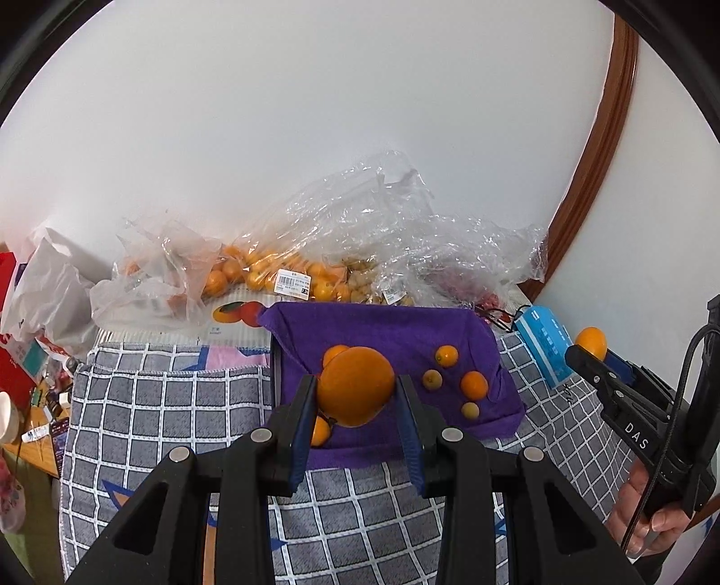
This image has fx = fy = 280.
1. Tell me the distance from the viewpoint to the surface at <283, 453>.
6.9 cm
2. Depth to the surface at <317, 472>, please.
25.4 cm
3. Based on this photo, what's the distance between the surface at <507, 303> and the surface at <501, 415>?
31.3 cm
